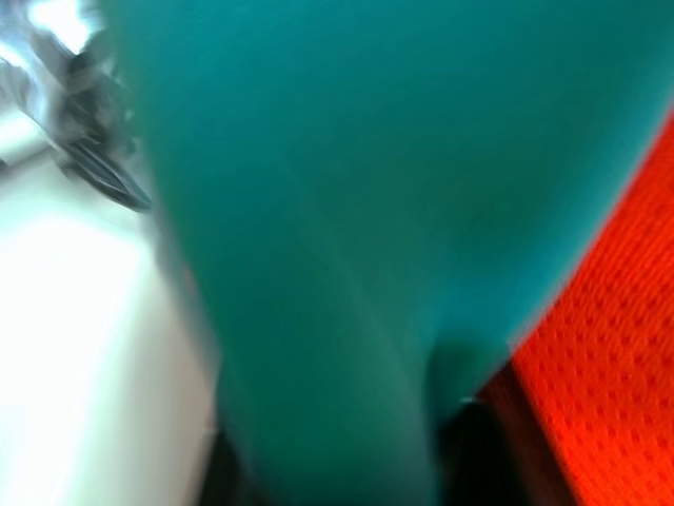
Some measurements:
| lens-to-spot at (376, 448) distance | 61 mm |
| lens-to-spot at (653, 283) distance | 123 mm |
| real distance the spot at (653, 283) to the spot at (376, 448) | 111 mm |
